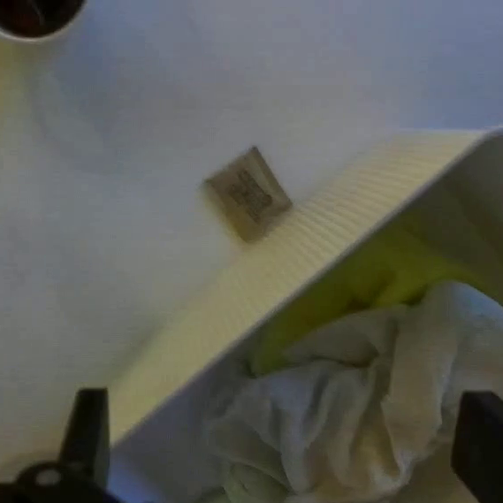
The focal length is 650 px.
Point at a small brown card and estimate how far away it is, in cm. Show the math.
Position in the image: (243, 184)
Opposite edges: (229, 164), (270, 226)
Apparent span = √((270 - 229)² + (226 - 164)²) = 74 px
Real span ≈ 6.1 cm
Distance = focal length · real span / apparent span = 650 · 6.1 / 74 = 53.6 cm
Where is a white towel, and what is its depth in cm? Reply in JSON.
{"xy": [322, 430], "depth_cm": 54.0}
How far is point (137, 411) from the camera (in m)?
0.440
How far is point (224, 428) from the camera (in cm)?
59.3
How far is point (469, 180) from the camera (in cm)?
47.0
